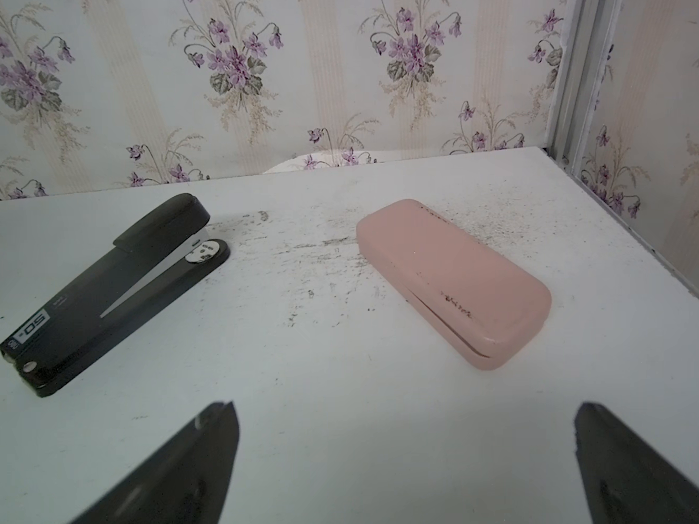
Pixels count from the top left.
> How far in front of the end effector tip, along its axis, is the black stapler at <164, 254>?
approximately 17.2 centimeters
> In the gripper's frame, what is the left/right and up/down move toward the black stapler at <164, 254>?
18.4 centimeters left, then 5.8 centimeters down
